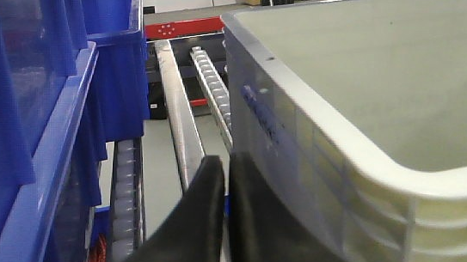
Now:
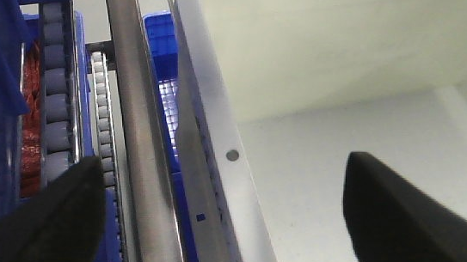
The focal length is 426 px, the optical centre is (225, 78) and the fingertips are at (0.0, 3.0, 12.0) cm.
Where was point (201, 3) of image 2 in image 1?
[244, 26]
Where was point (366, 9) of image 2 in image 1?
[379, 52]
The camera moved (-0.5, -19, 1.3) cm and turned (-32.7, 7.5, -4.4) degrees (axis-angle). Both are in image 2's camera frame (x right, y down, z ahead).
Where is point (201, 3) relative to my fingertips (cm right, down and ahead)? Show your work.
Match in image 1: (244, 26)
Lens distortion: small
Corrected for the turn = (244, 26) rotated by (32.7, -7.5, 4.4) degrees = (200, -276)
Shift in y = -276 - 3 = -279 px
Pixels from centre = -276 - 78 = -354 px
Depth = (focal length · move down - pixels from centre · move ahead) / shift = (426 · (-19) - (-354) · 1.3) / (-279) = (-8094 - (-460.2)) / (-279) = -7633.8 / (-279) = 27.4 cm
Right of the camera = (x - centre x) · depth / focal length = (201 - 225) · 27.4 / 426 = -1.5 cm
Down from the camera = (y - centre y) · depth / focal length = (3 - 78) · 27.4 / 426 = -4.8 cm
Offset = (right, down, depth) - fingertips = (-1.5, -4.8, 27.4) - (0.0, 3.0, 12.0) = (-1.5, -7.8, 15.4) cm
Between the fingers? no
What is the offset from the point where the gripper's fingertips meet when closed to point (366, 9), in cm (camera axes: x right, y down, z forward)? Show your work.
Match in image 1: (379, 52)
Lens distortion: small
Corrected for the turn = (379, 52) rotated by (32.7, -7.5, 4.4) degrees = (356, -212)
Shift in y = -212 - 9 = -221 px
Pixels from centre = -212 - 78 = -290 px
Depth = (focal length · move down - pixels from centre · move ahead) / shift = (426 · (-19) - (-290) · 1.3) / (-221) = (-8094 - (-377)) / (-221) = -7717 / (-221) = 34.9 cm
Right of the camera = (x - centre x) · depth / focal length = (366 - 225) · 34.9 / 426 = 11.6 cm
Down from the camera = (y - centre y) · depth / focal length = (9 - 78) · 34.9 / 426 = -5.7 cm
Offset = (right, down, depth) - fingertips = (11.6, -5.7, 34.9) - (0.0, 3.0, 12.0) = (11.6, -8.7, 22.9) cm
Between the fingers? no
